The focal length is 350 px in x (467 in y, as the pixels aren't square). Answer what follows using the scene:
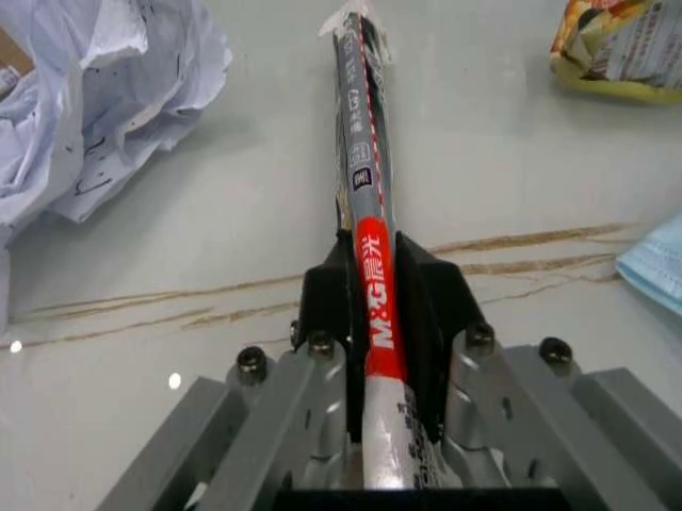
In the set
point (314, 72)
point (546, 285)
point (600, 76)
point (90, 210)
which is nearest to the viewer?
point (546, 285)

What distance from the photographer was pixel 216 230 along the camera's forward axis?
15.3 cm

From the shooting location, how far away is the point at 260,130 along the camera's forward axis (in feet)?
0.618

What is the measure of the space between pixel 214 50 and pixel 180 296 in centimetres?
9.8

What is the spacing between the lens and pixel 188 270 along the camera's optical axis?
0.468 ft

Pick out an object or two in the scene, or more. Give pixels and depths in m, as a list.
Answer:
- long narrow grey-and-red wrapper (366, 160): 0.129 m
- snack wrapper (623, 48): 0.163 m
- face mask (655, 267): 0.123 m

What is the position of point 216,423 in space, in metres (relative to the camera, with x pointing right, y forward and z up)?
(-0.025, 0.071, -0.026)

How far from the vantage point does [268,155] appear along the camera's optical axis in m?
0.177

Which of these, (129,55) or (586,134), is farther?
(586,134)

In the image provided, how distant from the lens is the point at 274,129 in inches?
7.42

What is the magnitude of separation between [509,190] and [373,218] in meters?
0.076

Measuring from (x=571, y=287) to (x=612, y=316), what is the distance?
0.046 feet

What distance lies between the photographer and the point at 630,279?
0.126m

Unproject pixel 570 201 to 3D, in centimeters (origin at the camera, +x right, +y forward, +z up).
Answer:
(10.1, 14.9, 1.7)

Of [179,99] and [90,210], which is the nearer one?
[90,210]

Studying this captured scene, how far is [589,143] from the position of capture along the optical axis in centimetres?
16.8

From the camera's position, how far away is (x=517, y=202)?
0.151 metres
